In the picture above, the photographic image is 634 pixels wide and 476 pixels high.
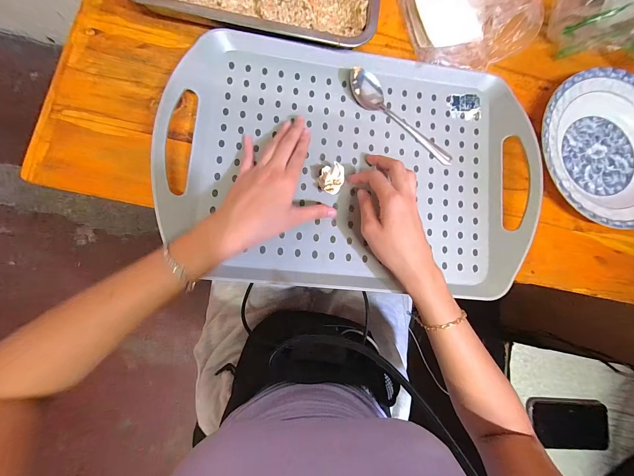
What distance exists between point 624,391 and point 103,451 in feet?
4.678

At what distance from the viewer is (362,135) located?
1.184 ft

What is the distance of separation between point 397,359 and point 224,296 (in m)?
0.324

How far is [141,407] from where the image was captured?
1009 millimetres

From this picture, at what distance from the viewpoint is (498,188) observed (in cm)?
36.3

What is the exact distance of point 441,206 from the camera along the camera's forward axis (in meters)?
0.361

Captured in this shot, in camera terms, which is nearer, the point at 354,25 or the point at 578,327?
the point at 354,25

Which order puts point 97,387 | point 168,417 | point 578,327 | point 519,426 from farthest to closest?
point 168,417, point 97,387, point 578,327, point 519,426

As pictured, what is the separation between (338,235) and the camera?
342 mm

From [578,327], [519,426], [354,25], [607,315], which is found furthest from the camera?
[578,327]

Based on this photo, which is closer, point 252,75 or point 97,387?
point 252,75

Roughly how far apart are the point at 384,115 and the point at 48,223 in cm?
126.3

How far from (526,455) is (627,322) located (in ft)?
2.418

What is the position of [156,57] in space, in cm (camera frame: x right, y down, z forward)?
(-20.1, -22.5, 34.2)

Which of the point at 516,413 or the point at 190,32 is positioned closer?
the point at 516,413

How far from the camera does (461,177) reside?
14.53 inches

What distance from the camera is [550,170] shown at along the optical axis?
36.0 cm

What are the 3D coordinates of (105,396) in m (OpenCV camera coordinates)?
(-0.732, 0.548, 0.949)

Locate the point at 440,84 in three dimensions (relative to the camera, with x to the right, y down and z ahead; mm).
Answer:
(170, -211, 377)

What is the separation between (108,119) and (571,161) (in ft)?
2.040

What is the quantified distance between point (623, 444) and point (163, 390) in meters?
1.299

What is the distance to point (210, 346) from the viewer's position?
1.530 feet

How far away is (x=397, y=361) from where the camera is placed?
1.583 ft
